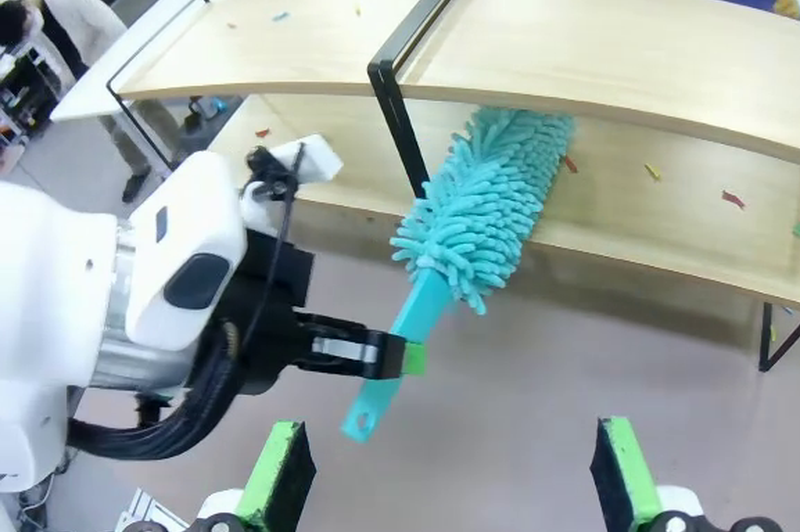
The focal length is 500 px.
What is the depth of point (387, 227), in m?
0.733
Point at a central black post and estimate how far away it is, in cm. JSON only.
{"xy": [401, 107], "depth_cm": 37.6}
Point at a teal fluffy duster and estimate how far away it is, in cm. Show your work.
Location: (485, 209)
Opposite edges: (426, 193), (520, 247)
Size in the image = √((520 - 426)² + (247 - 193)²) = 108 px
Physical size ≈ 9.0 cm
Depth = focal length × physical size / size in the image = 500 × 9.0 / 108 = 41.7 cm
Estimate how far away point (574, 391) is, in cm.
56.2
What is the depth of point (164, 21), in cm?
146.0
